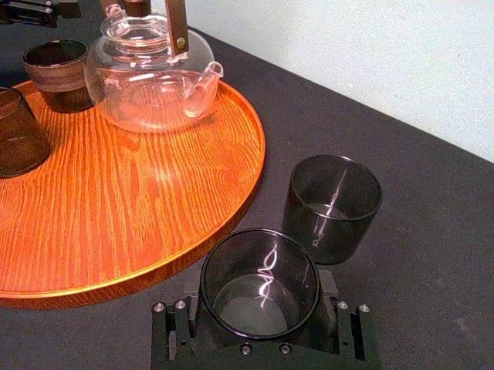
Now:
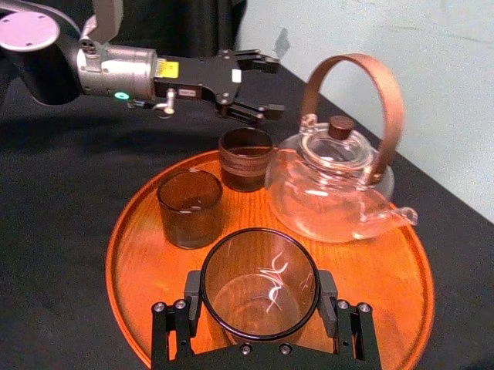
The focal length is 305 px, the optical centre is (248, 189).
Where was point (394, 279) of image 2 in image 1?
[236, 145]
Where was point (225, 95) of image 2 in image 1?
out of view
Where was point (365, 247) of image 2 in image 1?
[206, 127]
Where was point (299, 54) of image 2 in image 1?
out of view
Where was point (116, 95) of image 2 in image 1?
out of view
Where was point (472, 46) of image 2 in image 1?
out of view
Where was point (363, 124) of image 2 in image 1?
[203, 31]
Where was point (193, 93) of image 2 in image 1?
out of view
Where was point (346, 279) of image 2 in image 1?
[191, 157]
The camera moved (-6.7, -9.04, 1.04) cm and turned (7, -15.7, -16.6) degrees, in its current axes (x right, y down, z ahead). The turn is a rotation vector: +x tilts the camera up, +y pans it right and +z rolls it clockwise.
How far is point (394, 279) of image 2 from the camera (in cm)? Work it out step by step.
Match in image 1: (236, 145)
Lens distortion: small
Corrected for the turn = (236, 145) rotated by (-7, 15.7, 16.6) degrees = (328, 192)
Shift in y = 192 − 279 = -87 px
Pixels from centre = 192 − 189 = 3 px
Depth = (focal length × move down − pixels from centre × move ahead) / shift = (305 × (-9.04) − 3 × 1.04) / (-87) = (-2757.2 − 3.12) / (-87) = -2760.32 / (-87) = 31.7 cm
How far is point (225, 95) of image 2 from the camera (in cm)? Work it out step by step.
Match in image 1: out of view, so can't triangulate
Estimated depth ≈ 34.8 cm
